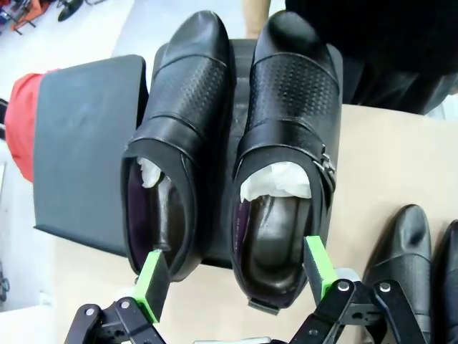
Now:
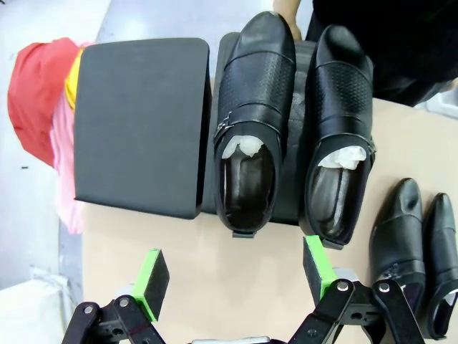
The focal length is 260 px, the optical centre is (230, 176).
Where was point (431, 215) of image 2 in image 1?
[444, 251]
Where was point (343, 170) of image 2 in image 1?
[300, 200]
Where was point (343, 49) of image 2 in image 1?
[289, 37]
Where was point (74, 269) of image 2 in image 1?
hidden
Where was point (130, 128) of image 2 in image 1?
[74, 156]
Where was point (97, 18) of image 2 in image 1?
[107, 50]
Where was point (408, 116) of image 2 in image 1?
[407, 125]
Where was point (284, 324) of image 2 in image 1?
out of view
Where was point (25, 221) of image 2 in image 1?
[36, 248]
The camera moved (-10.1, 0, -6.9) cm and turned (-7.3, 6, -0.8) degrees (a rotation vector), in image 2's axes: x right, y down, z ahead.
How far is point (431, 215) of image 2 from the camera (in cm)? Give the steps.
Match in image 1: (444, 251)
Lens distortion: too large to triangulate
Estimated depth ≈ 36.3 cm
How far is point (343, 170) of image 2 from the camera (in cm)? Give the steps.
Match in image 1: (300, 200)
Lens distortion: too large to triangulate
Estimated depth ≈ 30.0 cm
